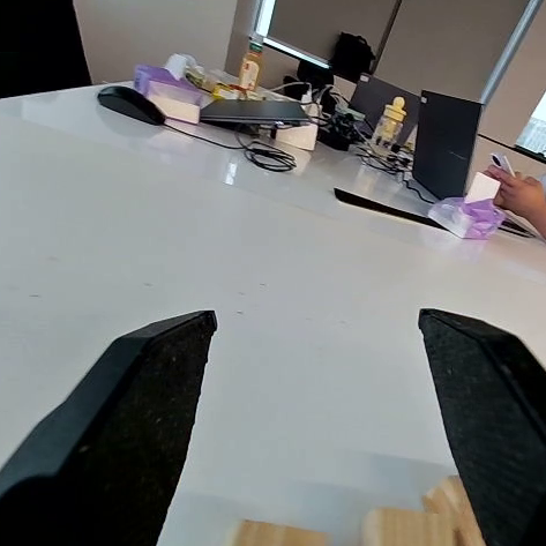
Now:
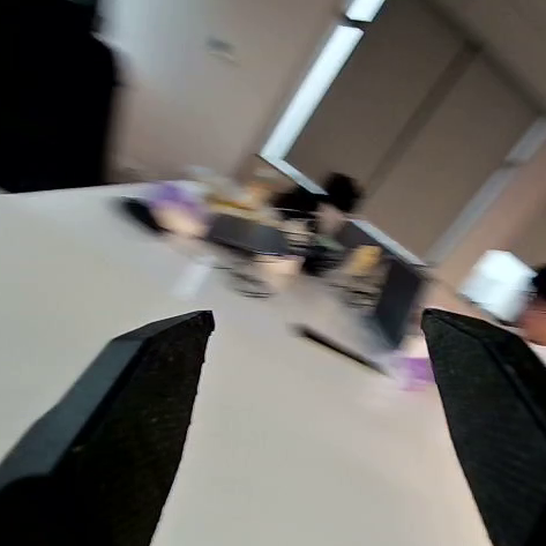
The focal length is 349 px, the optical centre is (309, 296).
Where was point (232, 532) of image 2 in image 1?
[305, 363]
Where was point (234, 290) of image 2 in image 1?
[253, 168]
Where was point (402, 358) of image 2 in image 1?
[458, 205]
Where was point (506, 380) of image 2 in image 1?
on the gripper
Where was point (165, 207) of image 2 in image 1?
[152, 90]
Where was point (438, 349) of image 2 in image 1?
on the gripper
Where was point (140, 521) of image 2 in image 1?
on the gripper
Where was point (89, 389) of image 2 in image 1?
on the gripper
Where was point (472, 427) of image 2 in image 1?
on the gripper
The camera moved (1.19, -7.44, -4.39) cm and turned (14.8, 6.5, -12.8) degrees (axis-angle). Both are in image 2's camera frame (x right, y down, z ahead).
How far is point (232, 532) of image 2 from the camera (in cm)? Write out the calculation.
In image 1: (305, 363)
Lens distortion: small
Without the rotation = (305, 363) rotated by (-14.8, -6.5, 12.8) degrees = (236, 457)
Shift in y = 457 - 532 = -75 px
Pixels from centre = 457 - 296 = 161 px
Depth = (focal length × move down - pixels from centre × move ahead) / shift = (349 × (-7.44) - 161 × (-4.39)) / (-75) = (-2596.56 - (-706.79)) / (-75) = -1889.77 / (-75) = 25.2 cm
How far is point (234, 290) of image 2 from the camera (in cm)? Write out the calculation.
In image 1: (253, 168)
Lens distortion: small
Without the rotation = (253, 168) rotated by (-14.8, -6.5, 12.8) degrees = (235, 248)
Shift in y = 248 - 290 = -42 px
Pixels from centre = 248 - 296 = -48 px
Depth = (focal length × move down - pixels from centre × move ahead) / shift = (349 × (-7.44) - (-48) × (-4.39)) / (-42) = (-2596.56 - 210.72) / (-42) = -2807.28 / (-42) = 66.8 cm
